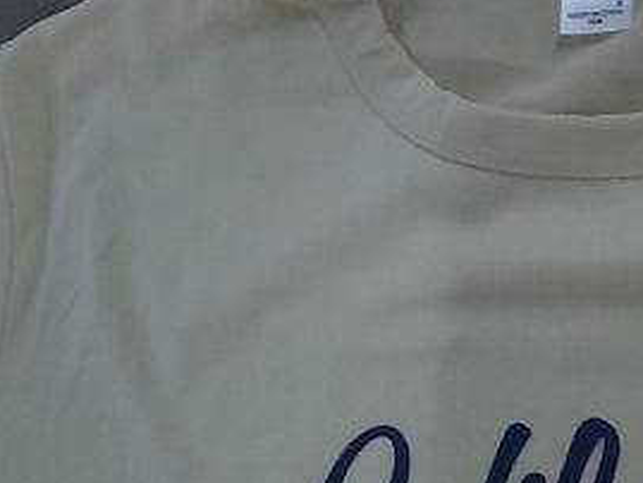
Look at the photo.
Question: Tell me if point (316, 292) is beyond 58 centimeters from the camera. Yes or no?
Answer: no

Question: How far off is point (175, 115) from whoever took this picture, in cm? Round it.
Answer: 36 centimeters.

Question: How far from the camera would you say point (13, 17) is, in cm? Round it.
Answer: 39 centimeters, roughly.

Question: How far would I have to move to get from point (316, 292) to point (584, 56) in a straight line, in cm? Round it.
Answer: 10 centimeters

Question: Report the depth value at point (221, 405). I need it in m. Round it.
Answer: About 0.34 meters from the camera.

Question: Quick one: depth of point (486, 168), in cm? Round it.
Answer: Maybe 31 centimeters.

